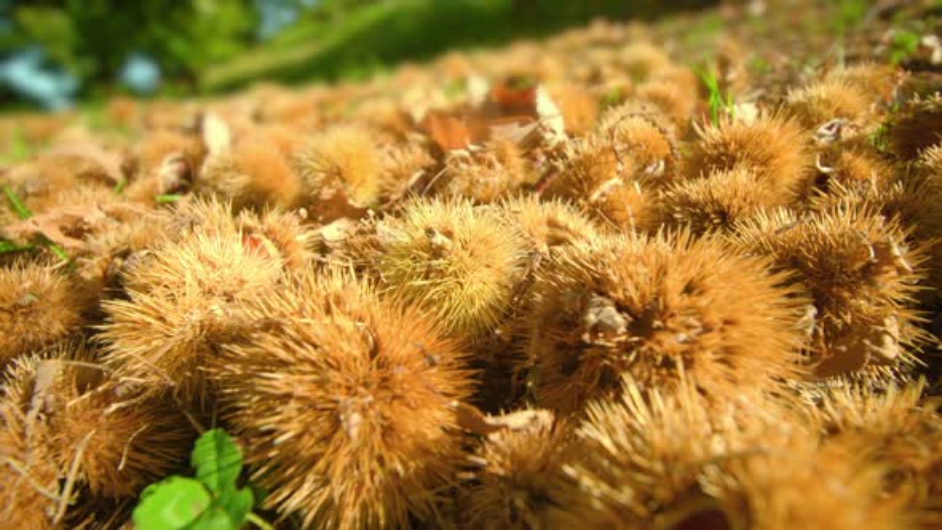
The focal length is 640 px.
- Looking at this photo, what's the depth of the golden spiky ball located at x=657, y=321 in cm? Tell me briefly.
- It's roughly 14.2cm from the lens.
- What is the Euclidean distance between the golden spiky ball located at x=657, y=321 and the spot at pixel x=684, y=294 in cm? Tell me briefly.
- Somewhere around 0.9cm.
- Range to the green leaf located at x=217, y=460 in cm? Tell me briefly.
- Estimated at 15.2cm.
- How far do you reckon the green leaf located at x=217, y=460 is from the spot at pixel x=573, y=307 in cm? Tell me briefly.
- Looks like 9.3cm.
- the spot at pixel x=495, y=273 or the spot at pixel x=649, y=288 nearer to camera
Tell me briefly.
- Pretty sure it's the spot at pixel x=649, y=288.
